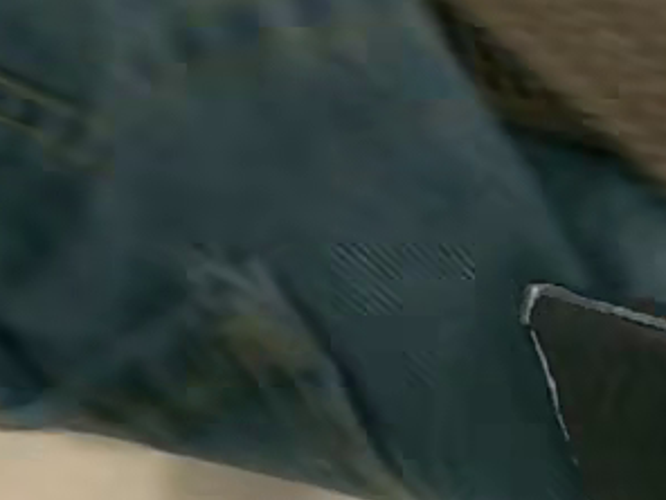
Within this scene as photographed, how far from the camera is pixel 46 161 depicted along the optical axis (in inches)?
5.09

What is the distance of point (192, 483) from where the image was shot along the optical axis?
5.57 inches

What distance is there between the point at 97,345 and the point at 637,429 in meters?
0.072

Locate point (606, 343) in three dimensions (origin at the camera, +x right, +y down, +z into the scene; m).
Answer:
(0.027, 0.009, 0.094)

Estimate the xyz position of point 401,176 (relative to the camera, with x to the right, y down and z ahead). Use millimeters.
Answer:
(8, -9, 109)

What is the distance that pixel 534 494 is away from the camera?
0.351 feet

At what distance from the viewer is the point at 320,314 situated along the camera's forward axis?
111 millimetres

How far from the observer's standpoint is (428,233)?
0.109 m

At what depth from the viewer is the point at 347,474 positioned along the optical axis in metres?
0.126

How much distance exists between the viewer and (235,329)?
0.379 feet

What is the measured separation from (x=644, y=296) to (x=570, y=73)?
2.8 centimetres

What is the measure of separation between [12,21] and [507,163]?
76mm

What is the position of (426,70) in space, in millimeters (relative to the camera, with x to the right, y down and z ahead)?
(11, -22, 109)

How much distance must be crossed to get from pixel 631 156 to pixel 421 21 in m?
0.030

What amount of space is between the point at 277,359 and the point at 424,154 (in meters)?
0.032

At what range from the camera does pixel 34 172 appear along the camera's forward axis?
13.0cm

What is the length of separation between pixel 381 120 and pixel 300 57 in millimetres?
13

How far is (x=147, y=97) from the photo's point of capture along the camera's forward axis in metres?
0.118
